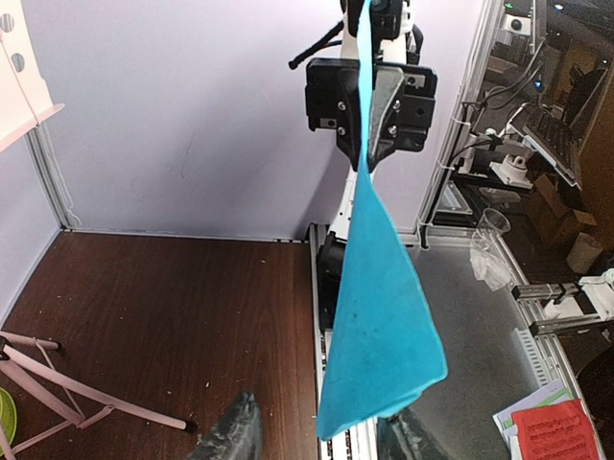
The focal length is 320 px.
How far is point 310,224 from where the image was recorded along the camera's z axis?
32.60 inches

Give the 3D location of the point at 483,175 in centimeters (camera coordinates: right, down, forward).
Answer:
(68.1, -26.1, 117.7)

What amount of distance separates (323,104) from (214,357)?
1.528 ft

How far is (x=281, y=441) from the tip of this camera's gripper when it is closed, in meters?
0.429

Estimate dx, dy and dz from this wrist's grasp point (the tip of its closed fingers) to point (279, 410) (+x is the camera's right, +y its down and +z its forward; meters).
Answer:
(-0.059, 0.223, 0.378)

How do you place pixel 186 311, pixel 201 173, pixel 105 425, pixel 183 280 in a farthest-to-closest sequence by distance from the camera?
pixel 201 173, pixel 183 280, pixel 186 311, pixel 105 425

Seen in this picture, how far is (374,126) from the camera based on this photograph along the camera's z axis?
0.183 meters

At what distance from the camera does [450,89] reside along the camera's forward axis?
0.597 m

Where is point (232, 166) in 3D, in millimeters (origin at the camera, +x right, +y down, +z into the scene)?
(-189, -168, 708)

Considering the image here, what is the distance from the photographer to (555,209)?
6.918 feet

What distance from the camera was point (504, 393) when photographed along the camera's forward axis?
50.4 cm

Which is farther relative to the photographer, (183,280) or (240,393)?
(183,280)

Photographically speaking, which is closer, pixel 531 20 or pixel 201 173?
pixel 531 20

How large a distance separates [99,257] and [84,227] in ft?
0.557

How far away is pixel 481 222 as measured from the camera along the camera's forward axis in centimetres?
78.7

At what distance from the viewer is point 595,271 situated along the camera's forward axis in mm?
1956

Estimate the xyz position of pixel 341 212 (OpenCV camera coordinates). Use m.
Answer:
(0.045, -0.048, 0.563)

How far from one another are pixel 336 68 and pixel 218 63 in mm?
453

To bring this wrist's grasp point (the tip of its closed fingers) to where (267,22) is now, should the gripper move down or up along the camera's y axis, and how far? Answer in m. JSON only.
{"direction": "up", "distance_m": 0.456}

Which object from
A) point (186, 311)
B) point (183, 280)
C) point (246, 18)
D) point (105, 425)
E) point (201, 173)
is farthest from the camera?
point (201, 173)

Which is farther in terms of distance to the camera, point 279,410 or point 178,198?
point 178,198

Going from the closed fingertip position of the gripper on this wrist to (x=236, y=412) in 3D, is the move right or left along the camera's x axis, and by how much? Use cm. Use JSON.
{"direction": "left", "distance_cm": 2.2}

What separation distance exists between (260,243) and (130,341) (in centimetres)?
37.1

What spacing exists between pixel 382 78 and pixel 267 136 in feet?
1.648

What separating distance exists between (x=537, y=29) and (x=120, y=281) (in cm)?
99.1

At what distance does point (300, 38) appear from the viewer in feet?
1.732

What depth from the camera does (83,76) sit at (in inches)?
20.39
